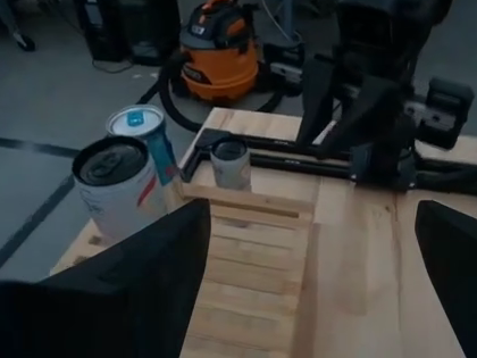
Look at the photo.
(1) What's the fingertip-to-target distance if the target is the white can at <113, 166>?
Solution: Estimated at 20.0 centimeters.
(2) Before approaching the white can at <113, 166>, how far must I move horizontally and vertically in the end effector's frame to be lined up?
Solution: It's 13.4 centimeters left and 3.9 centimeters down in the gripper's frame.
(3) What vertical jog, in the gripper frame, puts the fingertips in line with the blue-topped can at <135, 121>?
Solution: You'd move 3.0 centimeters down.
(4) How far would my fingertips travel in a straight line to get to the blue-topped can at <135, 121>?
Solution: 28.5 centimeters in a straight line.
